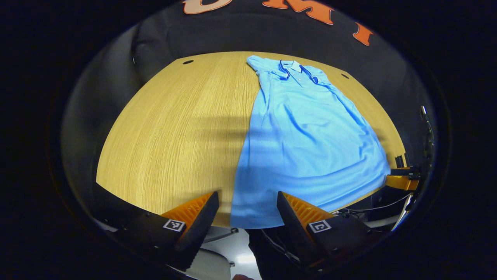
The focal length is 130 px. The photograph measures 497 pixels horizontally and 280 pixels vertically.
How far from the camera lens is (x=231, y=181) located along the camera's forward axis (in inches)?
6.84

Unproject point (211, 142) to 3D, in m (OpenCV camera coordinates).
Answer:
(-0.063, -0.001, 0.205)

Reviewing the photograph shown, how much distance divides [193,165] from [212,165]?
0.031m

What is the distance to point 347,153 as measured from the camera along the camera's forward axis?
0.196 meters

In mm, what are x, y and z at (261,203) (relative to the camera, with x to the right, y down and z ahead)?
(18, 97, 156)

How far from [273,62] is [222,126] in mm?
380

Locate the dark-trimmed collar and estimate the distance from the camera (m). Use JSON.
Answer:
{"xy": [296, 68], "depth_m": 0.380}

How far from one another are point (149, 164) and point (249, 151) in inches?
7.51

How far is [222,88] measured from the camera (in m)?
0.286

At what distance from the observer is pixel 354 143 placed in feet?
0.686

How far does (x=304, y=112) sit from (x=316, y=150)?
10.1 cm

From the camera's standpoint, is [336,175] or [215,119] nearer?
[336,175]

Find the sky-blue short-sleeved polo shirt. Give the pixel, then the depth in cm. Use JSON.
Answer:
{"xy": [306, 140], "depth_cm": 20.9}

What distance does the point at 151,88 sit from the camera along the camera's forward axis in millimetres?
302

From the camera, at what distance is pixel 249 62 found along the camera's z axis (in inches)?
14.30

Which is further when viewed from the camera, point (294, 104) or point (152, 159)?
point (294, 104)

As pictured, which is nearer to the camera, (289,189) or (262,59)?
(289,189)

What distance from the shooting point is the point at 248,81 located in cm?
30.7

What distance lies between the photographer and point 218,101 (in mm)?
258
